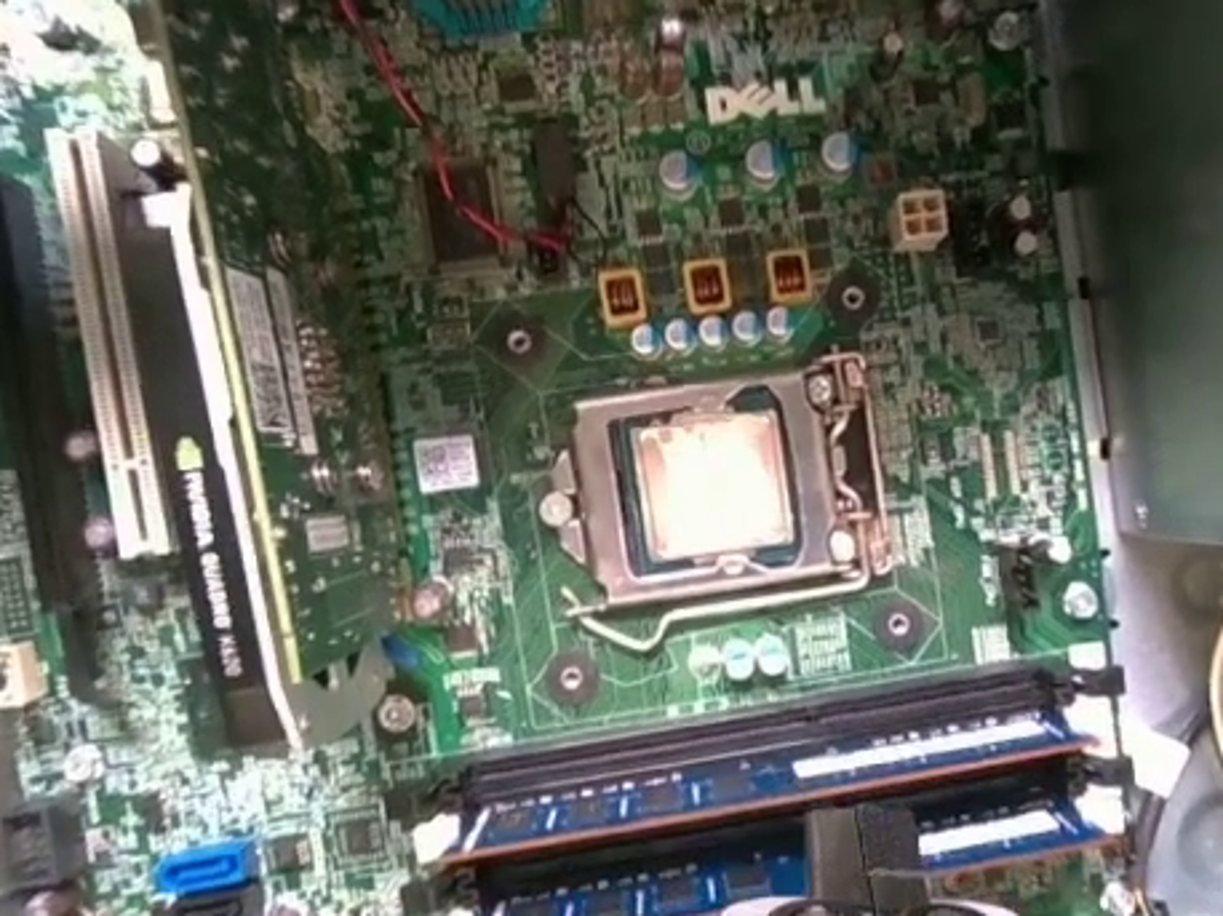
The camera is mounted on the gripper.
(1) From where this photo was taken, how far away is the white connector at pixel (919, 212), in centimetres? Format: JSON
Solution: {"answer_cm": 23.1}
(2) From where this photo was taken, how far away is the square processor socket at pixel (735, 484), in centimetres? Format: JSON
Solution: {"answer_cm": 23.4}
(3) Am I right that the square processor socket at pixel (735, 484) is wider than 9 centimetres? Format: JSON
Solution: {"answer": false}
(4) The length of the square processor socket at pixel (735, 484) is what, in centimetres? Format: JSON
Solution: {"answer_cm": 7.6}
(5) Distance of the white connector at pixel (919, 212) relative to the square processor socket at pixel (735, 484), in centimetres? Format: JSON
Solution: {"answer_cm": 7.2}
